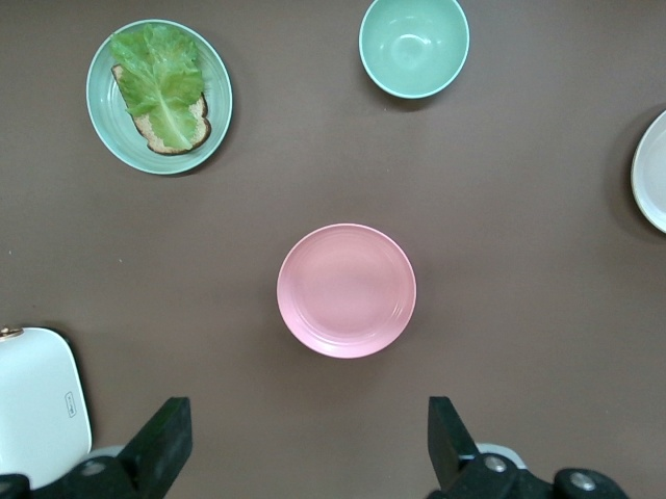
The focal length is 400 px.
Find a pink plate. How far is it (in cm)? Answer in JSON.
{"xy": [346, 281], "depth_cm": 59.4}
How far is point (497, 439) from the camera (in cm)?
62.6
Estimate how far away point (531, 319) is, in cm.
59.5
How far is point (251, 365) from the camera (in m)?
0.62
